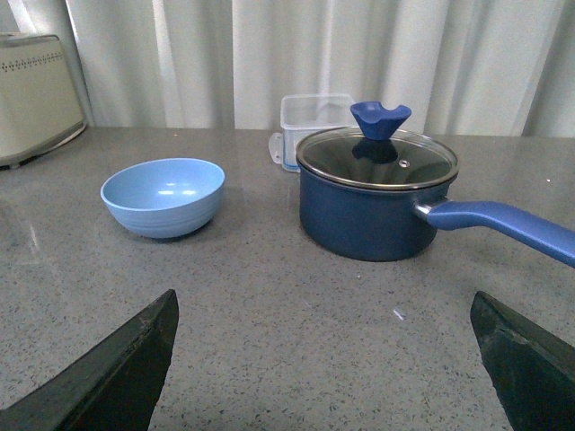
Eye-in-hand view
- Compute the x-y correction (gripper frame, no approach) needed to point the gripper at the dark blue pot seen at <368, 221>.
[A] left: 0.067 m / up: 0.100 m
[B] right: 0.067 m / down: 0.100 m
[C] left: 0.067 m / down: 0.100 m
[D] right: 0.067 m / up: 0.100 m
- [B] right: 0.067 m / down: 0.100 m
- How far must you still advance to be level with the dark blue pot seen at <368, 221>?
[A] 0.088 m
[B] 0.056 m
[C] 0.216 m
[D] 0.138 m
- [C] 0.216 m
